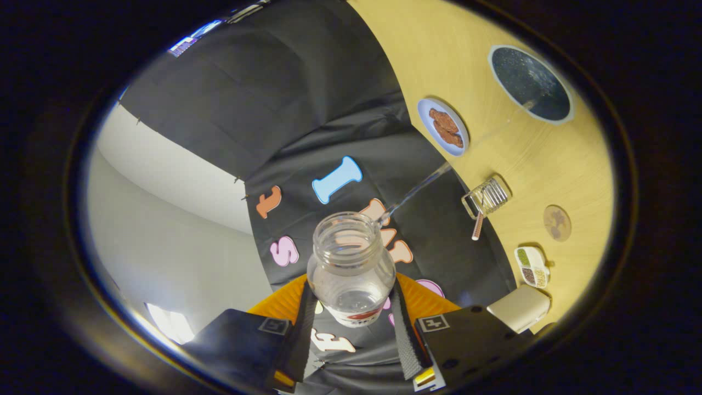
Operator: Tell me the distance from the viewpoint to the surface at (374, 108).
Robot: Around 89.4 cm
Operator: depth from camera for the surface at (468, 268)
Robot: Around 58.2 cm
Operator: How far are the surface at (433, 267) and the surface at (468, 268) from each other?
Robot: Around 15.0 cm
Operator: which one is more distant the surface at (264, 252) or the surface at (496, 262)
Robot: The surface at (264, 252)
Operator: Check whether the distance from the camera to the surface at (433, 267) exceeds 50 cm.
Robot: Yes
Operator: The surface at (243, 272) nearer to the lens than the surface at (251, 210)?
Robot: No
